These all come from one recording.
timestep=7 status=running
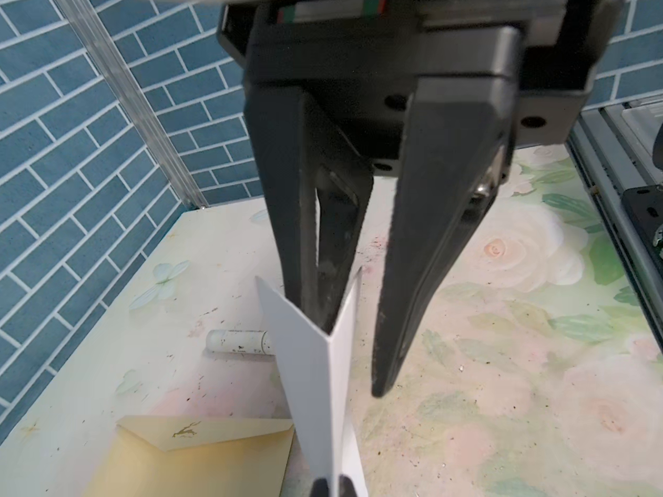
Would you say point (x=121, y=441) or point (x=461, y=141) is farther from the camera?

Point (x=121, y=441).

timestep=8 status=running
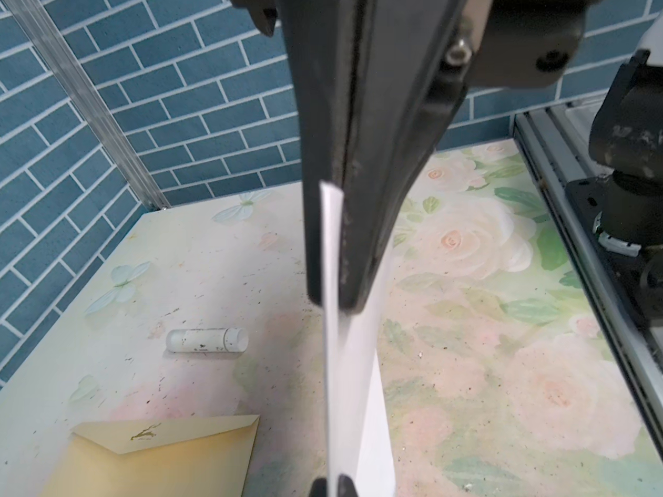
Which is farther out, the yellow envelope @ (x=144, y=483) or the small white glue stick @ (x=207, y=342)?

The small white glue stick.

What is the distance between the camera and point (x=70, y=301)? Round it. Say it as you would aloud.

Sixty centimetres.

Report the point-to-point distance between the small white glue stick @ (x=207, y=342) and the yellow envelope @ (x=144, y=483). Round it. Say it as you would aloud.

Fourteen centimetres.

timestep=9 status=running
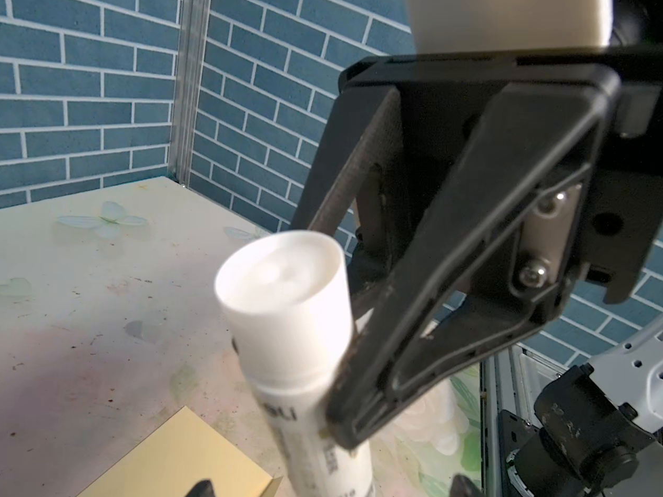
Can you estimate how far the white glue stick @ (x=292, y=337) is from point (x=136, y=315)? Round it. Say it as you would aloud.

Forty-three centimetres.

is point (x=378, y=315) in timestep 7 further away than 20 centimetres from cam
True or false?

False.

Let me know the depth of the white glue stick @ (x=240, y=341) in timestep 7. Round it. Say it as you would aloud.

Forty centimetres.

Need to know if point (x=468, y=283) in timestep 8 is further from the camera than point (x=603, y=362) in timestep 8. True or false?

True.

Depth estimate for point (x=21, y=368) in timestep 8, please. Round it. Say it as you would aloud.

Forty-eight centimetres.

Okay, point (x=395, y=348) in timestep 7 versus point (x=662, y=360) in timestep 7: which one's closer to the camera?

Point (x=395, y=348) in timestep 7.

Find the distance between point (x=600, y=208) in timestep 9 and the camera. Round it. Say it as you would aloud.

Ten centimetres.

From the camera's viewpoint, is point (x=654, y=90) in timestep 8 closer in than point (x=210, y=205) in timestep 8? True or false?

True.

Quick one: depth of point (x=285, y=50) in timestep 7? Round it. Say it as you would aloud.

Ten centimetres.

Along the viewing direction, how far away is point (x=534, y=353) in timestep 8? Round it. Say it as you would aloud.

Thirty centimetres.

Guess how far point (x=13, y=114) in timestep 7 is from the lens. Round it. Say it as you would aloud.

Fifty-two centimetres.

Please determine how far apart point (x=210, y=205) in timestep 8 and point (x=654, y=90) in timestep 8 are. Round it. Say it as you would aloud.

Sixty-three centimetres.

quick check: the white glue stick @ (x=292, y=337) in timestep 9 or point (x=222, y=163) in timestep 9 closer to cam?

The white glue stick @ (x=292, y=337) in timestep 9.

